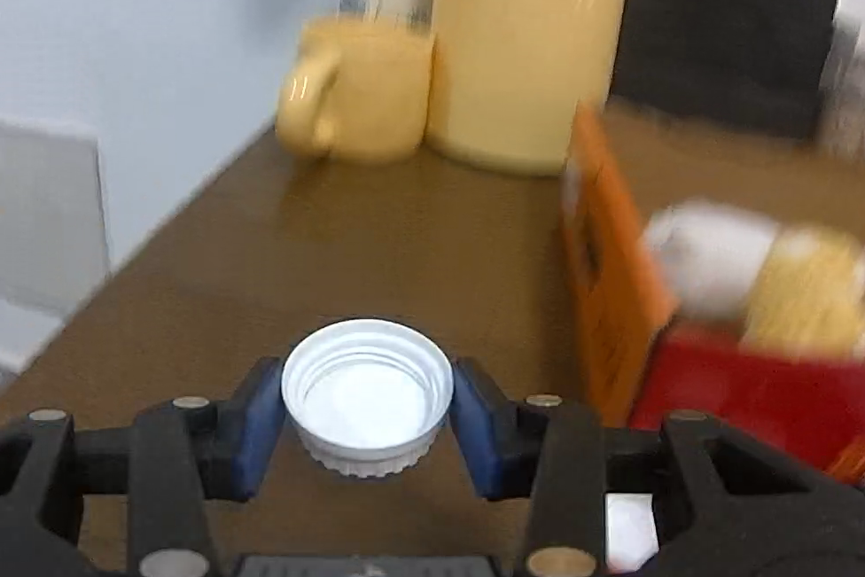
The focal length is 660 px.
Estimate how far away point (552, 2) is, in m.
0.404
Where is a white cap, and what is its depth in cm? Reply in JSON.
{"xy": [368, 400], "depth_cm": 12.9}
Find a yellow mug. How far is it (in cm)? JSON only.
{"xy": [362, 89], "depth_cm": 42.6}
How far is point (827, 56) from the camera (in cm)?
48.2
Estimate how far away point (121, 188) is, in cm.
86.6
